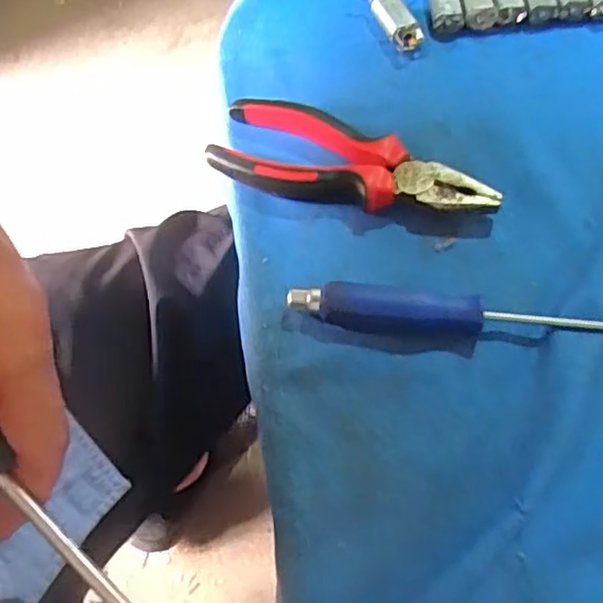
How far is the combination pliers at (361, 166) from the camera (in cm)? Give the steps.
Edges: (229, 114), (502, 205)
Physical span parallel to the image plane ≈ 15.6 cm
Span in pixels = √((502 - 229)² + (205 - 114)²) = 288 px
Focal length ≈ 660 px
Distance = focal length × physical span / span in pixels = 660 × 15.6 / 288 = 35.8 cm
